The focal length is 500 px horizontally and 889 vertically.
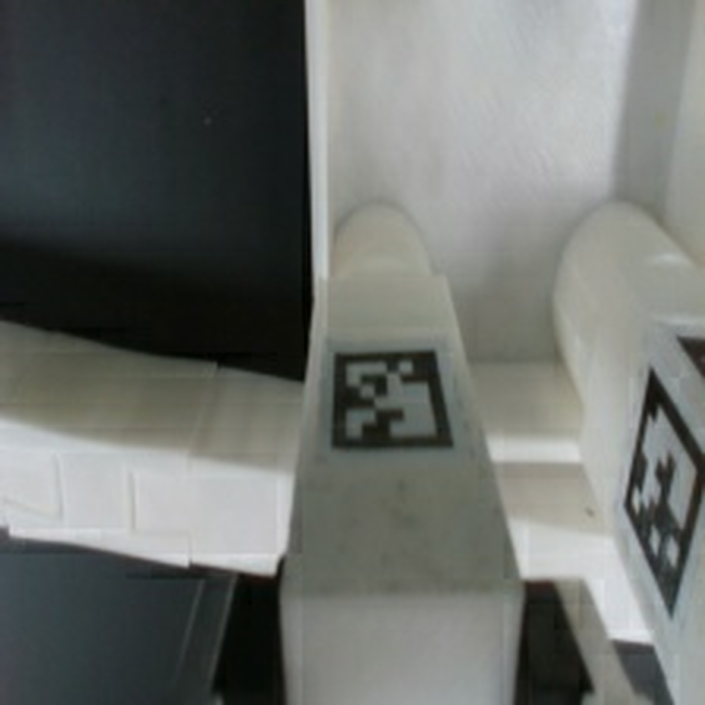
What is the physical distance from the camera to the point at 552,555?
12.5 cm

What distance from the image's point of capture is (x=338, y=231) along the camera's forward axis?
144 mm

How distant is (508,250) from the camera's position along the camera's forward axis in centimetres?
15.0

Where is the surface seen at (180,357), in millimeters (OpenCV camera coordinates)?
(-57, 2, 159)

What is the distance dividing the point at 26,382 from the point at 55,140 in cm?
4.0

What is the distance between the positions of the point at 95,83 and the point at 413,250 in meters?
0.092

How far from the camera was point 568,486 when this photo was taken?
0.127 metres

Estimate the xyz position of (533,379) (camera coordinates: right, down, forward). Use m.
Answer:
(0.049, 0.005, 0.139)

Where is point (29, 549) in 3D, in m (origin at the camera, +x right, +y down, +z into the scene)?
(-0.117, 0.041, 0.178)

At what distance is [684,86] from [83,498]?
0.178m

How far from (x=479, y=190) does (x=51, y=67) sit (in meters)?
0.122

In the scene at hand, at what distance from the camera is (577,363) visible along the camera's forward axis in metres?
0.126

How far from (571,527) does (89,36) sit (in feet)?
0.478

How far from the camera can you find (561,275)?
14.7 centimetres

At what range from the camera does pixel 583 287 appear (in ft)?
0.418

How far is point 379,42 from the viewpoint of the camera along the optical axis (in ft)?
0.448

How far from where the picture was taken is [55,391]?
0.143 m
